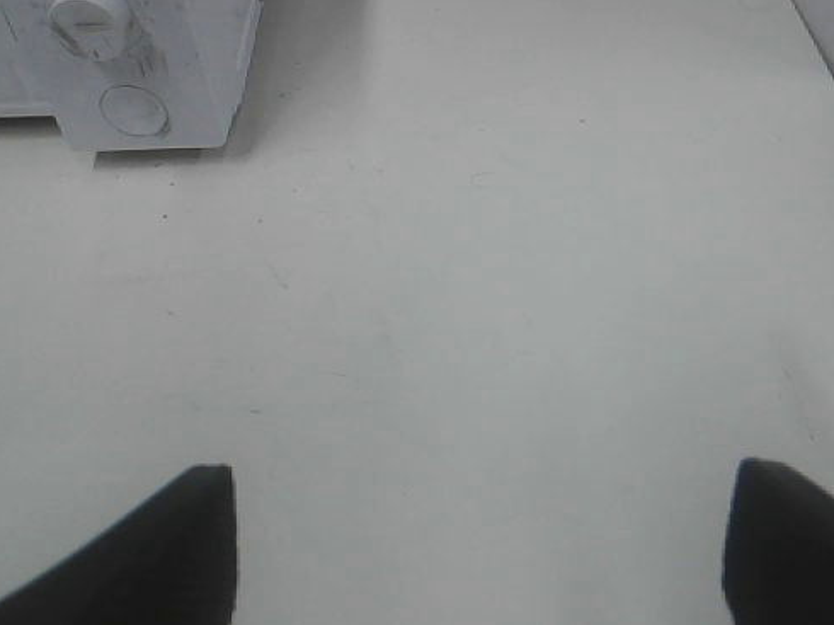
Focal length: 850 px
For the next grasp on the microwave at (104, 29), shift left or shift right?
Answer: left
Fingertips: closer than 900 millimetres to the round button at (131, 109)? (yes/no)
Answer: Yes.
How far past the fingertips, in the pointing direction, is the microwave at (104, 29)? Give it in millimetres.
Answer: Approximately 360 millimetres.
